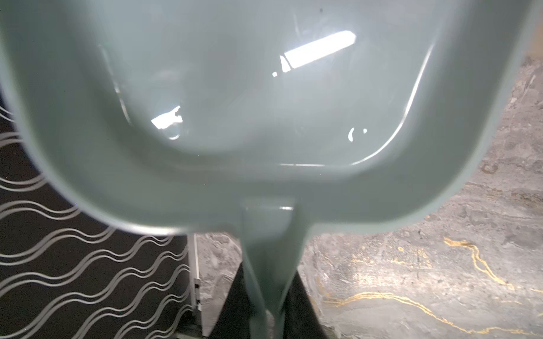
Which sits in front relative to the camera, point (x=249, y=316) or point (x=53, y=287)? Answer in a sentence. It's point (x=249, y=316).
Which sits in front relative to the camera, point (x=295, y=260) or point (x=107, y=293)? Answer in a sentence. It's point (x=295, y=260).
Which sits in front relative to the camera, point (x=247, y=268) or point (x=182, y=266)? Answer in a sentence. It's point (x=247, y=268).
